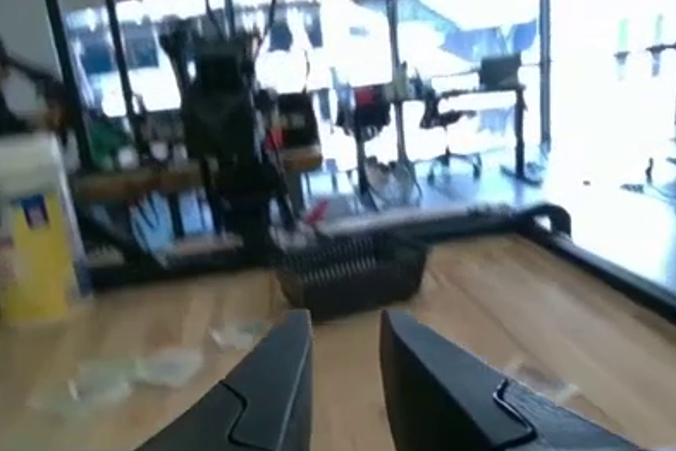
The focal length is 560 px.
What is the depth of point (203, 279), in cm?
75.7
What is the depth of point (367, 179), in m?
4.16
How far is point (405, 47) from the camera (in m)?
4.10
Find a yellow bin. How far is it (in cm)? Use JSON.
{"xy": [11, 167], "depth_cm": 59.8}
